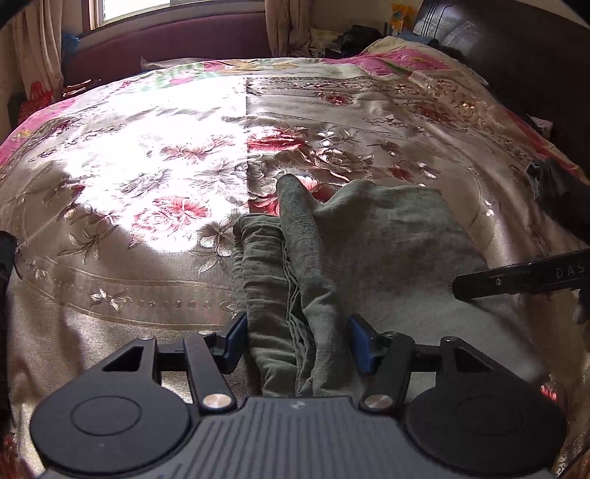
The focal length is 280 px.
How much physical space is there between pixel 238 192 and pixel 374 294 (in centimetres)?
17.4

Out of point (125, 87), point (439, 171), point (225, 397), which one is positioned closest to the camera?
point (225, 397)

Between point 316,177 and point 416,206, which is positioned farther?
point 316,177

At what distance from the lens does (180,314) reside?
16.9 cm

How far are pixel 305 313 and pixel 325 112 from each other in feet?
1.54

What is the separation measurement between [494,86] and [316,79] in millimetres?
774

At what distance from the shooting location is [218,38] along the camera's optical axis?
145.6 cm

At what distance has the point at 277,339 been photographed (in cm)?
13.2

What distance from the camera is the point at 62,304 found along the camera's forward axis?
15.8 centimetres

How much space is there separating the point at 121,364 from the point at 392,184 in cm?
32.1

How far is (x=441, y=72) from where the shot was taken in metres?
0.67

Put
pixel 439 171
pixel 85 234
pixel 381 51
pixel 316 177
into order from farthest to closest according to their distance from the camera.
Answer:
pixel 381 51, pixel 439 171, pixel 316 177, pixel 85 234

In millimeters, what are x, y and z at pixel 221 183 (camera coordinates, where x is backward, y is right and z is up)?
(-285, -82, 79)

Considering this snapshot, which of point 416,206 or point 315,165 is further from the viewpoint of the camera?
point 315,165

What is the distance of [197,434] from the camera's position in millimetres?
47

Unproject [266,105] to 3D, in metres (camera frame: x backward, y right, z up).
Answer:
(-0.474, -0.061, 0.291)

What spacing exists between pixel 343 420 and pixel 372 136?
449 millimetres

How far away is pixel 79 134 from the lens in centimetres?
38.5

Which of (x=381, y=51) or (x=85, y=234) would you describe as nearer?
(x=85, y=234)

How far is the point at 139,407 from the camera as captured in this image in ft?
0.17

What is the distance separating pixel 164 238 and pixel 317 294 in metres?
0.15

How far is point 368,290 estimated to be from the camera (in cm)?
17.6

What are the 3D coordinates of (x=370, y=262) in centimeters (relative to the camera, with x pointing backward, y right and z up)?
(-18.6, 5.0, -0.4)
